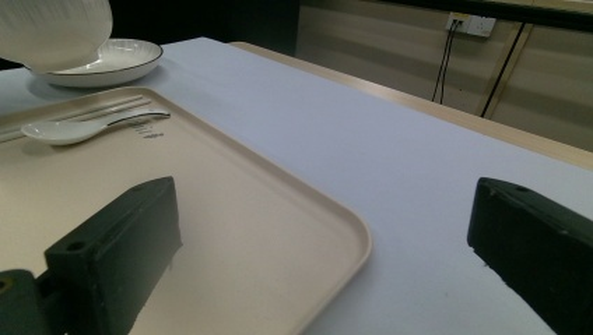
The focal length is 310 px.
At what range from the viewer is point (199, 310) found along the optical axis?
0.569 feet

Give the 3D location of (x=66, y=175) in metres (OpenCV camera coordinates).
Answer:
(-0.201, 0.007, 0.264)

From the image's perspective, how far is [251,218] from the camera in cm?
23.2

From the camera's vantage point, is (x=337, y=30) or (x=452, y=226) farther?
(x=337, y=30)

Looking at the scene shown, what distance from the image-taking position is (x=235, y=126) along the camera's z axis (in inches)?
13.92

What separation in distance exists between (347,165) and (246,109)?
16.2 cm

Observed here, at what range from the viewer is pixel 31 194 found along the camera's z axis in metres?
0.243

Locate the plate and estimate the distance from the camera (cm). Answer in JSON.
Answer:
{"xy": [119, 62], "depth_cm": 50.3}

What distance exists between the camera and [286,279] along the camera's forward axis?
191 mm

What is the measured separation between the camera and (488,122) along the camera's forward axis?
1.454ft

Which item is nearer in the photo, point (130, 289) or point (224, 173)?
point (130, 289)

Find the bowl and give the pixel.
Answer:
(56, 27)

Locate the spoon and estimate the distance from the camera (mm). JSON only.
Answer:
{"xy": [69, 130], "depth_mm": 303}

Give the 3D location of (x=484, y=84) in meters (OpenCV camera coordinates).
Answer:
(0.807, -0.354, 1.293)

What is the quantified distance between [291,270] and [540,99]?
1.456 meters

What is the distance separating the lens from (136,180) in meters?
0.261

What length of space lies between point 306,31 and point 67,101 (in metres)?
1.511

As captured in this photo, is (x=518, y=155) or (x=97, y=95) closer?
(x=518, y=155)

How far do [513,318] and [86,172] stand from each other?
0.338 meters

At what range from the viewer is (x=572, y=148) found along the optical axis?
0.395m
